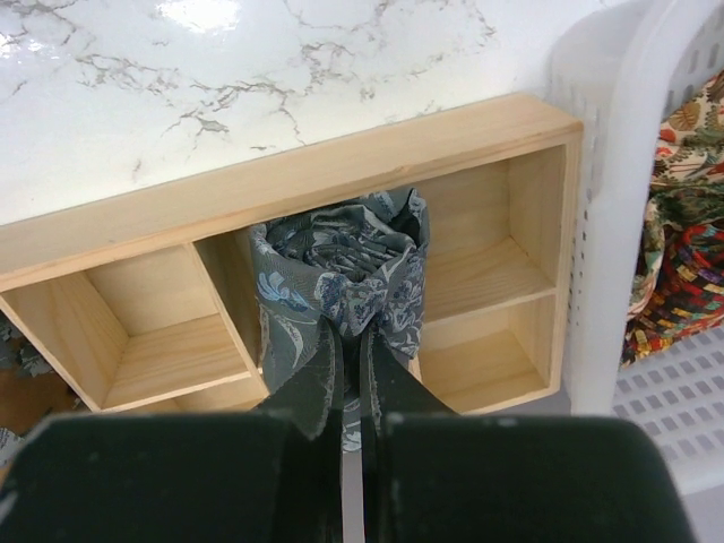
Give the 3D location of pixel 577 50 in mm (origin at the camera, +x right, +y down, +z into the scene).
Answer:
(87, -88, 174)

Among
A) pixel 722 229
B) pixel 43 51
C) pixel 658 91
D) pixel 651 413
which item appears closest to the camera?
pixel 658 91

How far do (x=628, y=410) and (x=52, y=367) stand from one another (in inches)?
11.96

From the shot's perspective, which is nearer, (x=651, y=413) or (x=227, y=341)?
(x=227, y=341)

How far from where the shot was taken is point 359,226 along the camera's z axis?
0.553 feet

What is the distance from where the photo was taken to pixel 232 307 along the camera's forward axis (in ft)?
0.64

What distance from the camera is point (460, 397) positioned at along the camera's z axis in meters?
0.27

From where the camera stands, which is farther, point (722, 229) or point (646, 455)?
point (722, 229)

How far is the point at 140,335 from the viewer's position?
0.794 ft

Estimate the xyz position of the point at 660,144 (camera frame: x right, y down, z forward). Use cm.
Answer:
(14.5, -6.2, 21.2)

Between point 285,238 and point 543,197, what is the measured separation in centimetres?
11.6

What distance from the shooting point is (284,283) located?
0.15 m

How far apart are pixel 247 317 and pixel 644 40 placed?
17.5 cm

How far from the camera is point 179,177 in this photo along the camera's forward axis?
0.668 ft

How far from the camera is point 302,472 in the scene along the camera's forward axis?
4.5cm

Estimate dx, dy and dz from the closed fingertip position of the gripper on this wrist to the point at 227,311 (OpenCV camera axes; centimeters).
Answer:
(-5.5, -0.4, 4.0)

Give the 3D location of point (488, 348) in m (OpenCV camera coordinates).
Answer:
(0.083, 0.050, 0.286)

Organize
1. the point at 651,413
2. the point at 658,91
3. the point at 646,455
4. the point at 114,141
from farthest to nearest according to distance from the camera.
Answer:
1. the point at 651,413
2. the point at 114,141
3. the point at 658,91
4. the point at 646,455

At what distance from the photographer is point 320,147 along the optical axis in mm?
202

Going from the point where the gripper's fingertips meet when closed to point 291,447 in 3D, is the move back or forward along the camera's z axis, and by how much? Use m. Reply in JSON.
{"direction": "back", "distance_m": 0.110}

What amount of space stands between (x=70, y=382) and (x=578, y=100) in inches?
9.49

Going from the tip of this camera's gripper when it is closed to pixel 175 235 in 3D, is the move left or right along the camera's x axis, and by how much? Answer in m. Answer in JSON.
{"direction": "left", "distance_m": 0.068}

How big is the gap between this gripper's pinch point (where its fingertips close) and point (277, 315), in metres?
0.03

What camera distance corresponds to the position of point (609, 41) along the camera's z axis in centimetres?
15.8

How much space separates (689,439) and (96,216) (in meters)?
0.33

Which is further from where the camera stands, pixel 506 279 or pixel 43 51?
pixel 506 279

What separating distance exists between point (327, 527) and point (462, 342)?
9.24 inches
